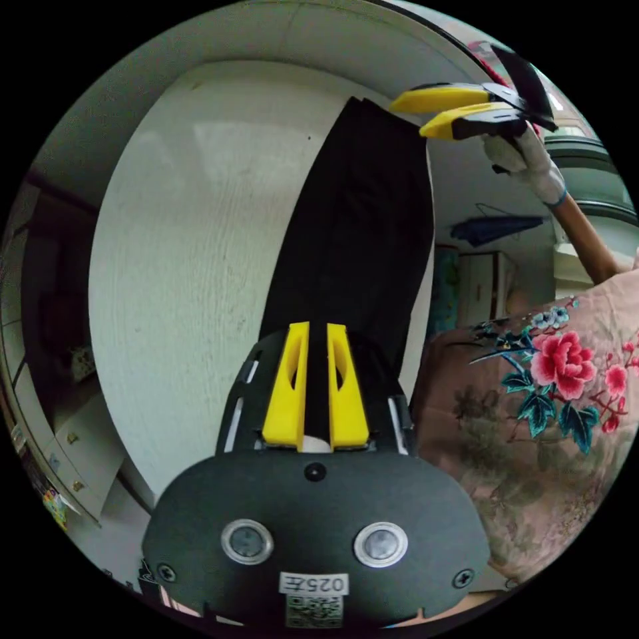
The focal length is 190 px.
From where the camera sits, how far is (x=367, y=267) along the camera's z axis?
24.8cm

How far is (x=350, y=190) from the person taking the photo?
23.3 centimetres

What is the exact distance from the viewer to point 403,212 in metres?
0.257

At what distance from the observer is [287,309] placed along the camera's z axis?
0.731ft

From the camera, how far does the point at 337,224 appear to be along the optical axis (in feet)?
0.756

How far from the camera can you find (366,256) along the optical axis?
0.247 metres

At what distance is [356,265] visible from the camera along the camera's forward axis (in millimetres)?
243

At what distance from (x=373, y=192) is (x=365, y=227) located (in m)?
0.068

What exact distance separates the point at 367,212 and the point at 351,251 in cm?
7.2

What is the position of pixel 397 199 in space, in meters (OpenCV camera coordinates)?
(0.121, -0.206, 0.250)

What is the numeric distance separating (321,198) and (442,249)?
1.199 metres

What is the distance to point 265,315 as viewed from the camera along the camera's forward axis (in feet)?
0.713

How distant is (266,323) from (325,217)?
0.156m

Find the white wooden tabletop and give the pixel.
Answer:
[180, 253]

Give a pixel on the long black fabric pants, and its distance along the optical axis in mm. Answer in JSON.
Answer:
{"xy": [363, 226], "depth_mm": 242}

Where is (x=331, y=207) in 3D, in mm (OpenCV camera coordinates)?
(11, -159, 222)
